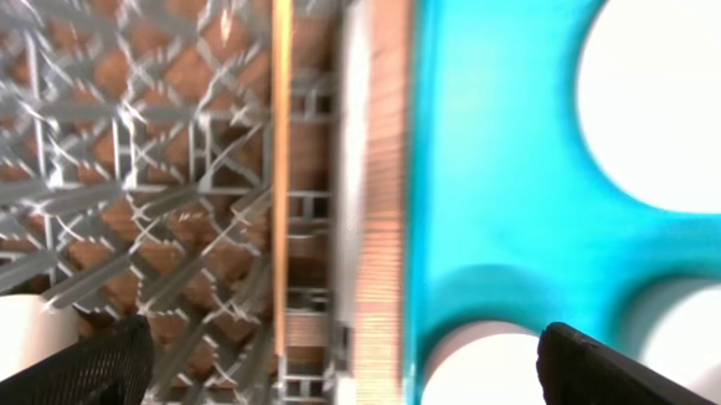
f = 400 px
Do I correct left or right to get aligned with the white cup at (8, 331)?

left

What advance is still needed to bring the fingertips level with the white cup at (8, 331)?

~104 millimeters

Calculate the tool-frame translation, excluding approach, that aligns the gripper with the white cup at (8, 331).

left: 199 millimeters; down: 103 millimeters

